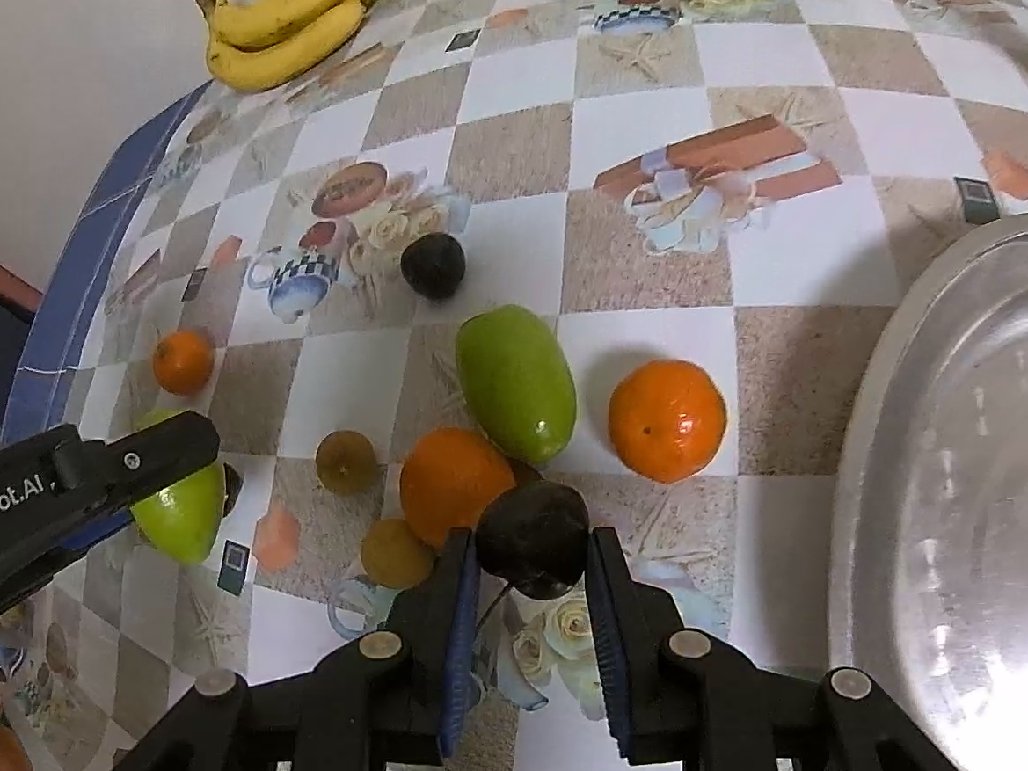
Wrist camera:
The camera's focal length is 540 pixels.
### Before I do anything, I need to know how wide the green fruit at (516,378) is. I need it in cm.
3.5 cm.

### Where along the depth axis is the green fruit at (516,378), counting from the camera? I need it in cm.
16.7 cm.

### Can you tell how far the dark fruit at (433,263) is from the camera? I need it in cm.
21.2 cm.

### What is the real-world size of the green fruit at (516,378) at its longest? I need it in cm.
5.2 cm.

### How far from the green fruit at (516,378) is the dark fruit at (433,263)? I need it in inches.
2.9 in.

